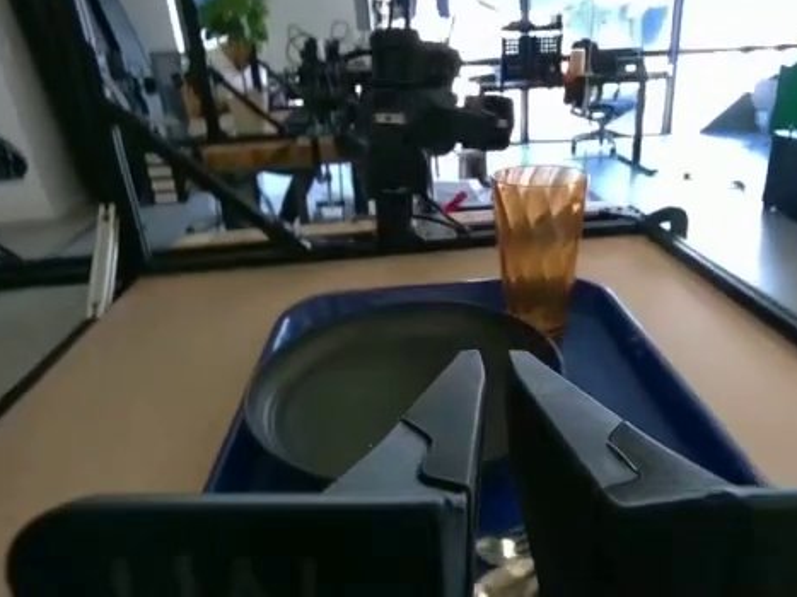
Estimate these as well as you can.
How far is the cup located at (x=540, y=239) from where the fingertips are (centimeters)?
42.4cm.
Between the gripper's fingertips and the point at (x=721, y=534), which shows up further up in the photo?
The gripper's fingertips.
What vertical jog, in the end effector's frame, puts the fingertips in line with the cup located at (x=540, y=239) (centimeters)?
Down: 8.2cm.
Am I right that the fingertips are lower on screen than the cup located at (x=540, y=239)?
Yes.
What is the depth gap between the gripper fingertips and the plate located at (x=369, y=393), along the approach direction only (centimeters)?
32.7cm.
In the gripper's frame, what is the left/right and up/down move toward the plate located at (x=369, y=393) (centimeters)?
Left: 8.0cm, down: 19.8cm.
